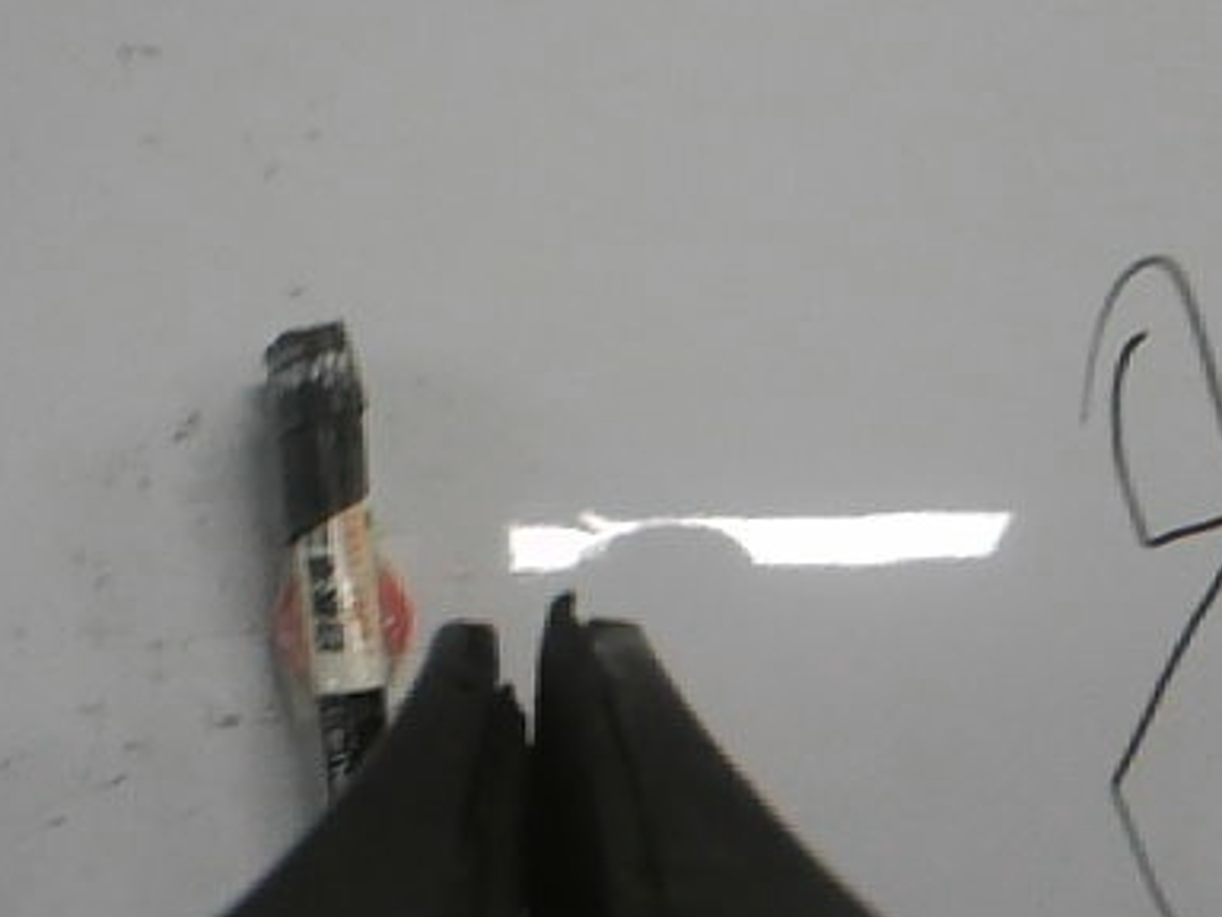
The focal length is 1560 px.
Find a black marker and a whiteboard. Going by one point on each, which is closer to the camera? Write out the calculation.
Black marker: at (335, 641), depth ≈ 33.0 cm
Whiteboard: at (17, 52), depth ≈ 37.2 cm
Compare the depths: 33.0 < 37.2
Closer to the camera: black marker
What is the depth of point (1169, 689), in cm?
37.0
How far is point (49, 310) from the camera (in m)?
0.36
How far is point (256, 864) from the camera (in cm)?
34.7
